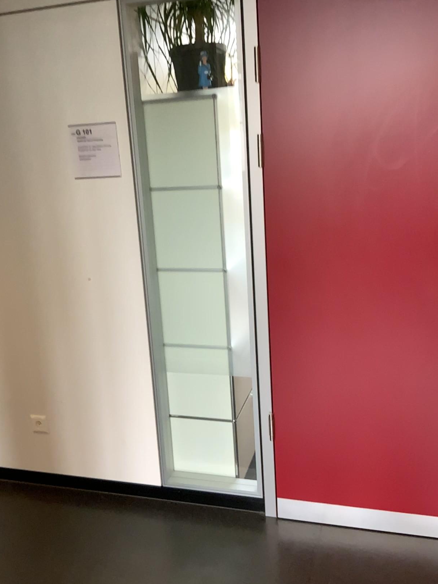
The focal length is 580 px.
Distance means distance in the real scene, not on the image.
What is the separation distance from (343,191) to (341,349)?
24.1 inches

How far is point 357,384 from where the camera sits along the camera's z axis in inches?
90.6

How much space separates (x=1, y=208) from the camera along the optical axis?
8.30 ft

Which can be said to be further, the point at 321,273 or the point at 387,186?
the point at 321,273

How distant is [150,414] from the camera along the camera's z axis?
263 centimetres

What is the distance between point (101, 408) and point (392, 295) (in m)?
1.38

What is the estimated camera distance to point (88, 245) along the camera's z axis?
96.5 inches

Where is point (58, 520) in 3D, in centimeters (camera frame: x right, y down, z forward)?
(-71, 100, 258)

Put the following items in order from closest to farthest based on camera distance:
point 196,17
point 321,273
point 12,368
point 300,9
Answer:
point 300,9 < point 321,273 < point 196,17 < point 12,368

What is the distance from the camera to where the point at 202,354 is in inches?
101

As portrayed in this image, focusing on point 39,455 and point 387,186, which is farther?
point 39,455

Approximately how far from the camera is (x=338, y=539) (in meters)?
2.36

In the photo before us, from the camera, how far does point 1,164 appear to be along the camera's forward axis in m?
2.47

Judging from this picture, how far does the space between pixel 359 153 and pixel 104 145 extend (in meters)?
1.00

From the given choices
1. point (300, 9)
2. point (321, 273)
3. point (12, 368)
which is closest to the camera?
point (300, 9)

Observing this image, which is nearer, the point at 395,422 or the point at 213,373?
the point at 395,422

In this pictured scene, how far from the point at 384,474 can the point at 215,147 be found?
1.47 metres

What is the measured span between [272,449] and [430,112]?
1.45m

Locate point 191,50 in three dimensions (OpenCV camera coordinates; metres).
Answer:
(-0.12, -1.02, 2.42)

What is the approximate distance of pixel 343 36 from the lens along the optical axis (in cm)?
196

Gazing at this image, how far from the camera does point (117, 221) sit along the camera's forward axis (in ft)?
7.80

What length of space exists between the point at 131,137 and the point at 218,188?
40 cm

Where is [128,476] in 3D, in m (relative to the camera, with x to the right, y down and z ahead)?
(-0.42, 0.86, 2.74)
